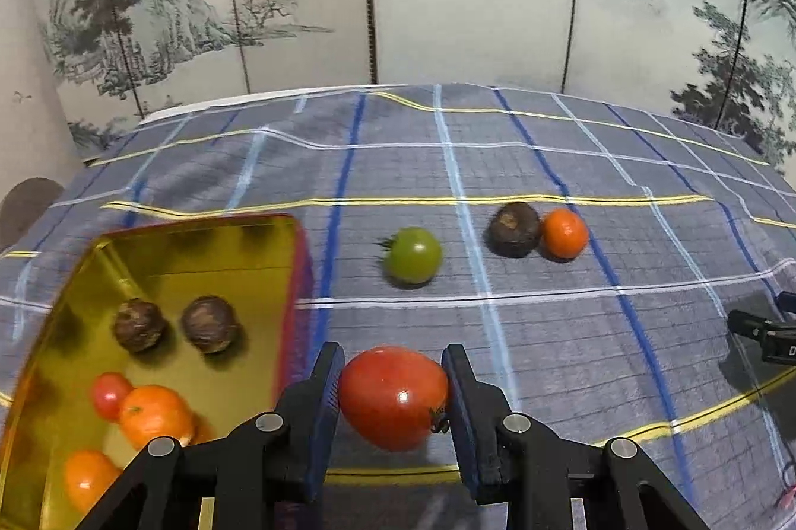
Q1. What's the z-distance of the small red tomato at (109, 394) from the camera in inches? Round it.
A1. From the look of it, the small red tomato at (109, 394) is 6 inches from the camera.

Q2. Given the green tomato at (414, 256) and the orange mandarin, return the one farther from the camera.
A2. Between the green tomato at (414, 256) and the orange mandarin, the one lying at greater depth is the green tomato.

Q3. Give the depth of the plaid tablecloth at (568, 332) relative to the camera. Give it in inches. Round it.
A3. From the lens, the plaid tablecloth is about 8 inches away.

Q4. Could you estimate how far the dark brown fruit is from the camera in inches? Round it.
A4. The distance between the camera and the dark brown fruit comes out to 10 inches.

Q5. For a 3 inches opening, is the dark brown fruit narrow enough?
A5. yes

